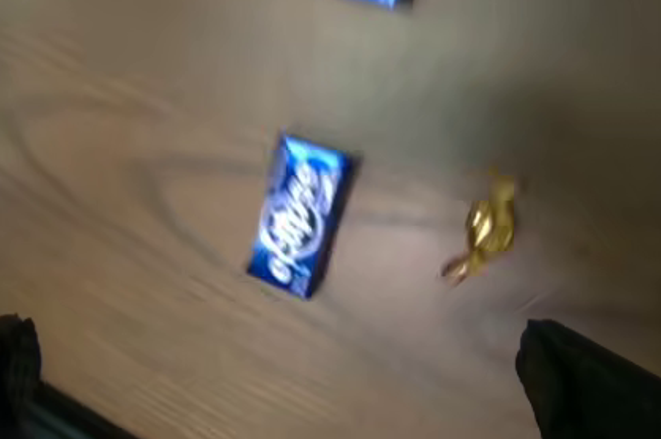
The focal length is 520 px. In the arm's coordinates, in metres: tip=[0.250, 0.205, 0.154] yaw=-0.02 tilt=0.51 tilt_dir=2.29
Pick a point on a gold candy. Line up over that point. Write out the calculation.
Gold candy: pixel (487, 228)
Where the gripper would land: (408, 187)
Offset right in the image ≈ 0.037 m
Offset up in the image ≈ -0.014 m
Image right, in the arm's axes = (cos(yaw), sin(yaw)) = (cos(-0.02), sin(-0.02)) = (1.000, -0.020)
Image up, in the arm's axes = (-sin(yaw), cos(yaw)) = (0.020, 1.000)
Move = offset right × image right + offset up × image up = 0.037 × (1.000, -0.020) + (-0.014) × (0.020, 1.000) = (0.037, -0.015) m
New position = tip + move = (0.250, 0.205) + (0.037, -0.015) = (0.287, 0.190) m
Length of the move = √(0.037² + (-0.015)²) = 0.040 m
Lined up to begin with (within 0.02 m)? 0.040 ≥ 0.02, so no
